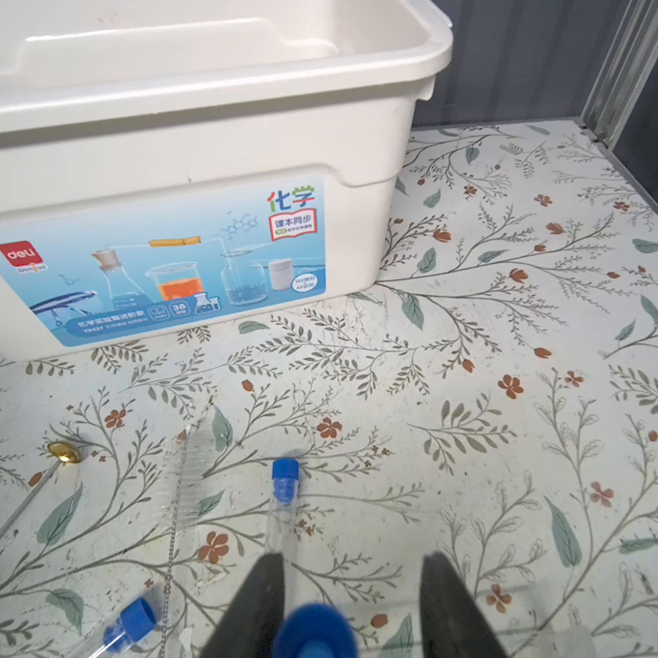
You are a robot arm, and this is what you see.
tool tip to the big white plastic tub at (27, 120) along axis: 127 millimetres
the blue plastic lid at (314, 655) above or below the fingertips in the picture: Below
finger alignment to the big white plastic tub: Left: 126 millimetres, up: 81 millimetres
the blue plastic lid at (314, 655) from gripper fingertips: 26 millimetres
